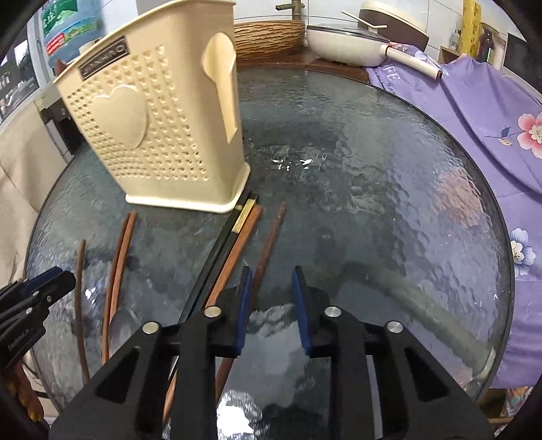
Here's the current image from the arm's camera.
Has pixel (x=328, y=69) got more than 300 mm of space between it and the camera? yes
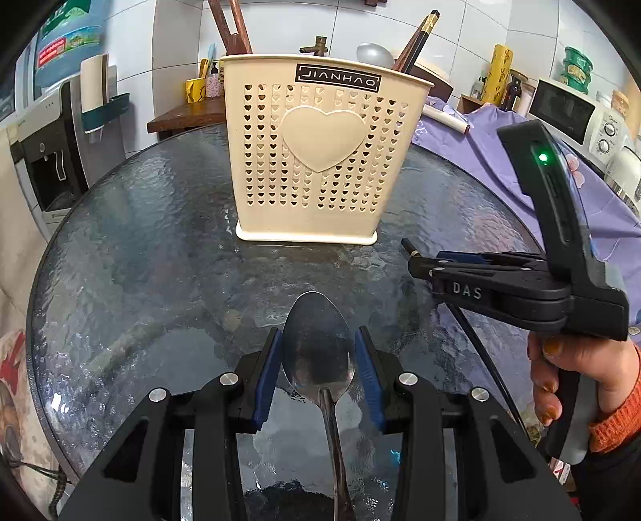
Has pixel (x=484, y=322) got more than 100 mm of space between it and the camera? yes
